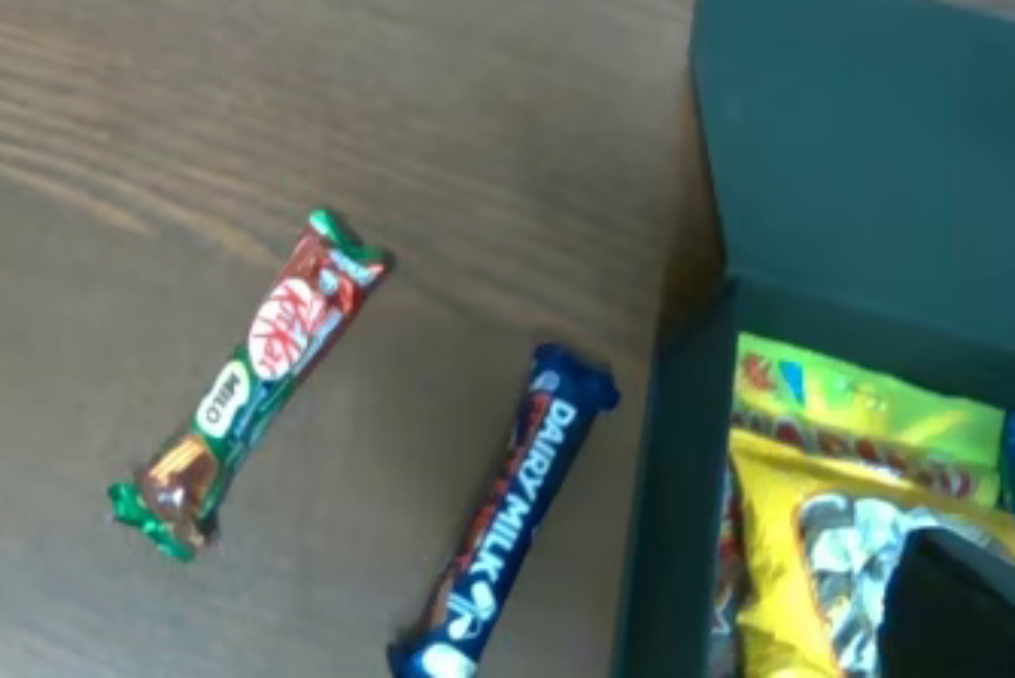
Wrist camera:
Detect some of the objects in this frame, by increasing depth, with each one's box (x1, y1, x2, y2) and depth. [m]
- red green chocolate bar: [109, 210, 389, 562]; 0.344 m
- green snack packet: [732, 334, 1006, 505]; 0.383 m

